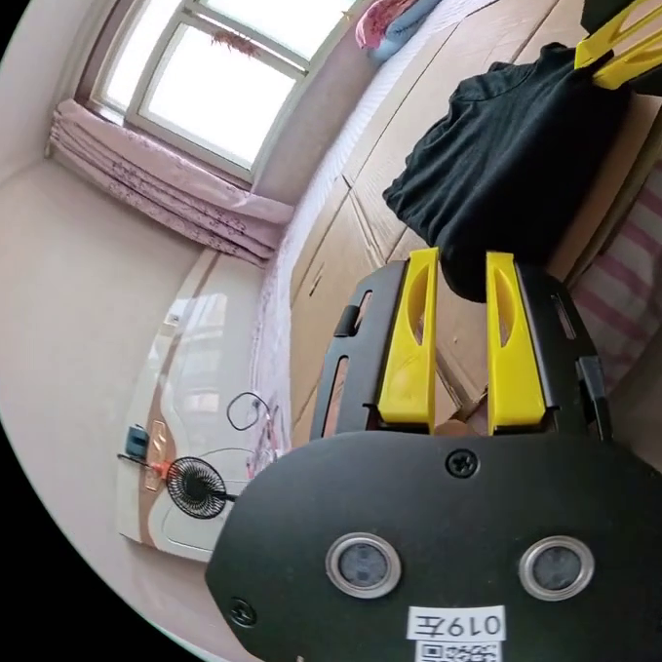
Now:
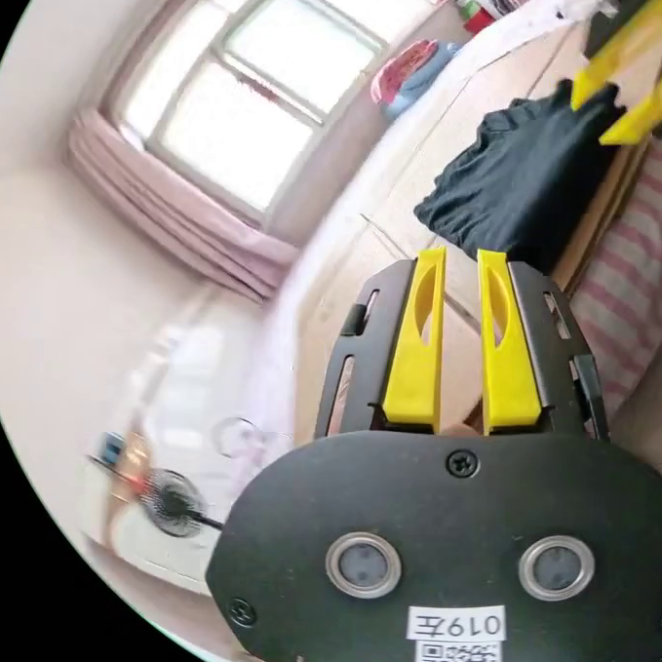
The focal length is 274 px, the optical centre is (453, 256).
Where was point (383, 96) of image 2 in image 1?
[368, 40]
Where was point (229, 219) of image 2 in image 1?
[219, 184]
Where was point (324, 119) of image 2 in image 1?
[307, 67]
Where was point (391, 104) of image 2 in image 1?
[377, 49]
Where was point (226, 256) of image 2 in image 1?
[220, 222]
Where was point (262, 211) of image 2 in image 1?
[251, 170]
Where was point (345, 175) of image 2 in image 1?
[334, 126]
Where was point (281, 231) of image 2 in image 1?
[272, 189]
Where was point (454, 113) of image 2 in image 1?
[433, 62]
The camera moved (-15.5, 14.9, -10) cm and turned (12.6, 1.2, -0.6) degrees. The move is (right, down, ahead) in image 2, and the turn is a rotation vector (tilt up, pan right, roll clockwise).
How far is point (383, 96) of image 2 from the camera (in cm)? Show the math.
Same point in image 1: (368, 40)
Lens distortion: too large to triangulate
Depth by eye ≈ 344.9 cm
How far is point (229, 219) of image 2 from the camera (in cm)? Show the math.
Same point in image 1: (219, 184)
Lens distortion: too large to triangulate
Depth by eye ≈ 324.4 cm
